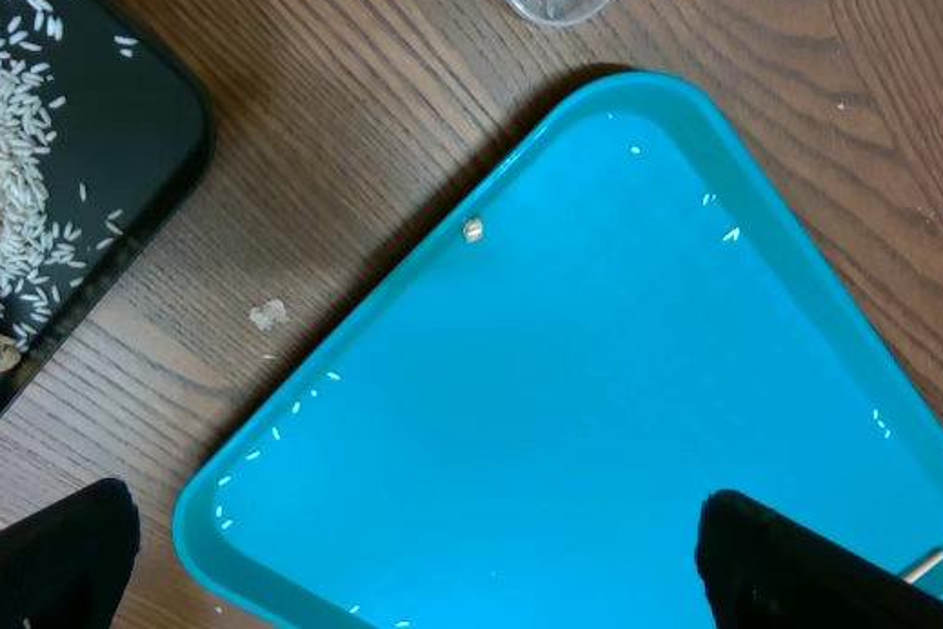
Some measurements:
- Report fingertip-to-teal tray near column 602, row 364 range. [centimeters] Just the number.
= 20.3
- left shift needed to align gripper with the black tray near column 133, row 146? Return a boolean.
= true
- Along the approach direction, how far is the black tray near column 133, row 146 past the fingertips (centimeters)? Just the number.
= 14.4
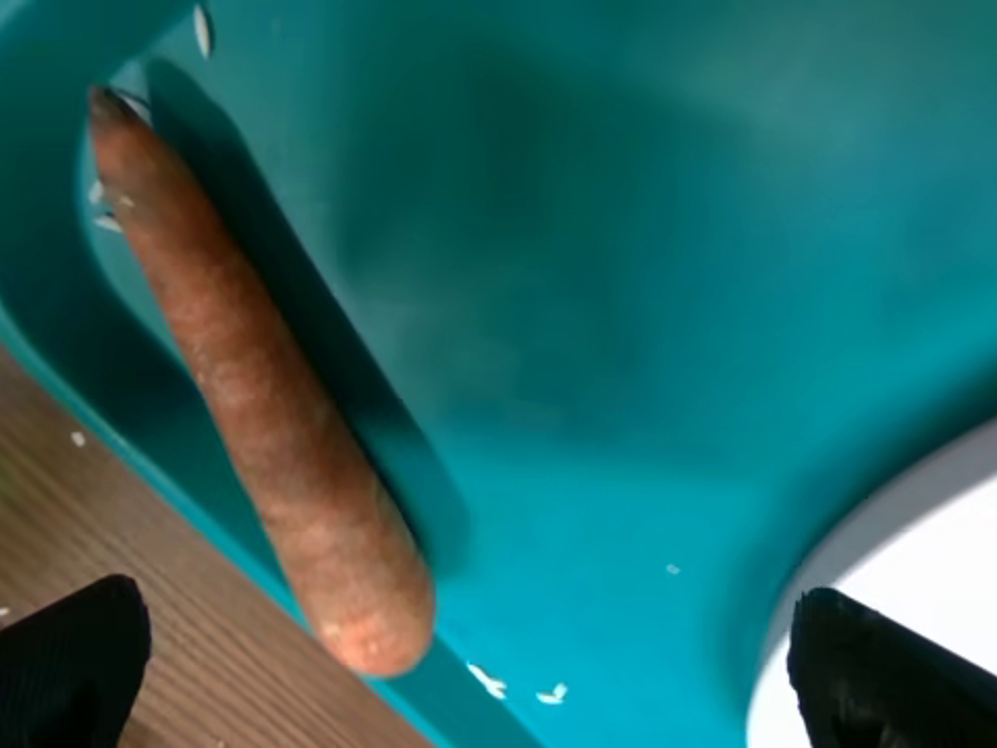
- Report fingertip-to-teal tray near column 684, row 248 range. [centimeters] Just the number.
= 7.2
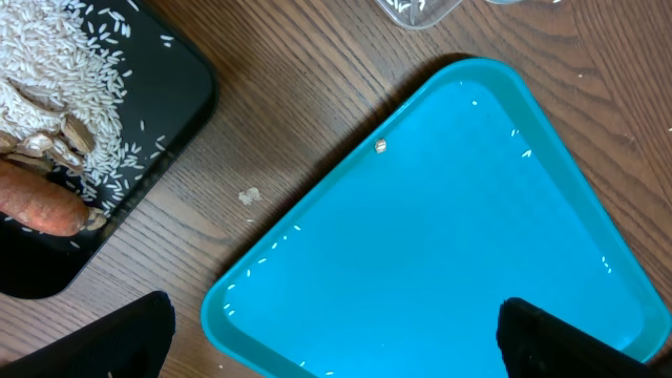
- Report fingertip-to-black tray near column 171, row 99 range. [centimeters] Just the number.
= 17.9
